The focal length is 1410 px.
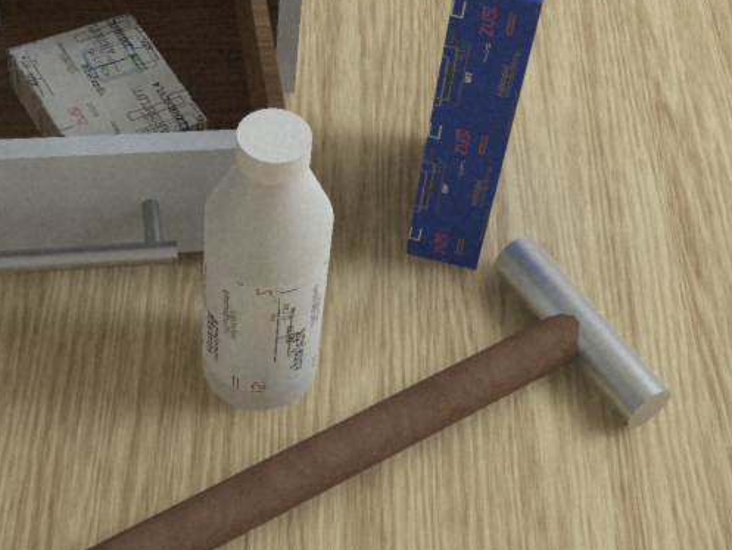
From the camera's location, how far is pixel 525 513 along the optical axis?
0.649 meters

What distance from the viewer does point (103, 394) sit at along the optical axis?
26.31 inches

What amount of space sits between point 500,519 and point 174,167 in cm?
22.1

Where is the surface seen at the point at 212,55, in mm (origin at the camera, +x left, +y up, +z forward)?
(86, 123, 797)

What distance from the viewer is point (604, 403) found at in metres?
0.692

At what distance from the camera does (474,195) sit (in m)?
0.694

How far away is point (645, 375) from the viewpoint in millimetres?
672

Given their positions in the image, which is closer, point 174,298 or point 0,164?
point 0,164

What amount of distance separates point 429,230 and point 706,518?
0.198m

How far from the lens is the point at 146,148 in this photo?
2.130 ft

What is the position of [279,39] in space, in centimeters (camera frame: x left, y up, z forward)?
(4.7, 12.8, 77.2)

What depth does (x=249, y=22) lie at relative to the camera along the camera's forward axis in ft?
2.470

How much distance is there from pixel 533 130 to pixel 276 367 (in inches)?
9.68

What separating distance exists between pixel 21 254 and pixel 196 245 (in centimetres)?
9.4

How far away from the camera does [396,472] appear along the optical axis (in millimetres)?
656
